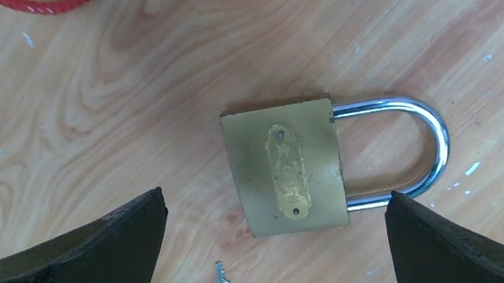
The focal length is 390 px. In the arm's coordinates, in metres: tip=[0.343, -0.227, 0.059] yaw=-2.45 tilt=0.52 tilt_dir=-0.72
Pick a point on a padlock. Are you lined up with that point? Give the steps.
Padlock: pixel (284, 167)
Going straight down, the gripper lands at: (281, 166)
Offset right in the image ~ 0.001 m
Offset up in the image ~ 0.000 m
Image right, in the arm's axes = (cos(yaw), sin(yaw)) = (cos(-2.45), sin(-2.45)) = (-0.770, -0.638)
Image up, in the arm's axes = (-sin(yaw), cos(yaw)) = (0.638, -0.770)
Move = offset right * image right + offset up * image up = 0.001 * (-0.770, -0.638) + 0.000 * (0.638, -0.770) = (-0.001, -0.001) m
Target = tip + move = (0.343, -0.227) + (-0.001, -0.001) = (0.342, -0.228) m
Distance to move = sqrt((-0.001)**2 + (-0.001)**2) = 0.001 m
Lined up (within 0.02 m)? 0.001 < 0.02, so yes
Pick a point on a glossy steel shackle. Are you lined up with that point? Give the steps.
Glossy steel shackle: pixel (440, 147)
Going straight down, the gripper lands at: (281, 166)
Offset right in the image ~ 0.074 m
Offset up in the image ~ 0.009 m
Image right, in the arm's axes = (cos(yaw), sin(yaw)) = (cos(-2.45), sin(-2.45)) = (-0.770, -0.638)
Image up, in the arm's axes = (-sin(yaw), cos(yaw)) = (0.638, -0.770)
Move = offset right * image right + offset up * image up = 0.074 * (-0.770, -0.638) + 0.009 * (0.638, -0.770) = (-0.051, -0.054) m
Target = tip + move = (0.343, -0.227) + (-0.051, -0.054) = (0.292, -0.281) m
Distance to move = sqrt((-0.051)**2 + (-0.054)**2) = 0.074 m
Lined up (within 0.02 m)? 0.074 >= 0.02, so no
